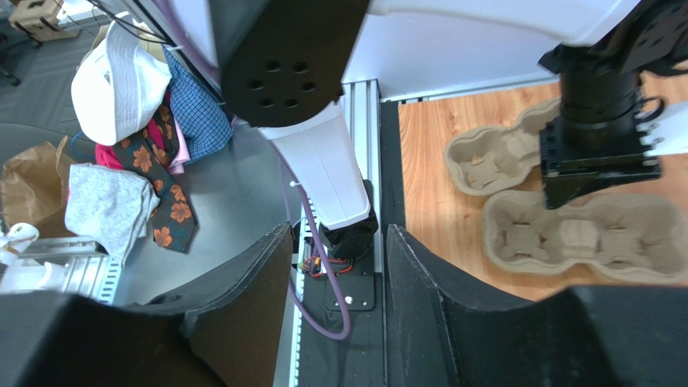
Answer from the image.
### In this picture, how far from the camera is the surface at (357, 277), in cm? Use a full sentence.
The distance from the camera to the surface at (357, 277) is 49.9 centimetres.

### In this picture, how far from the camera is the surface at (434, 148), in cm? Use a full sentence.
The distance from the camera to the surface at (434, 148) is 56.3 centimetres.

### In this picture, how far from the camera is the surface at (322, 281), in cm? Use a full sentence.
The distance from the camera to the surface at (322, 281) is 51.3 centimetres.

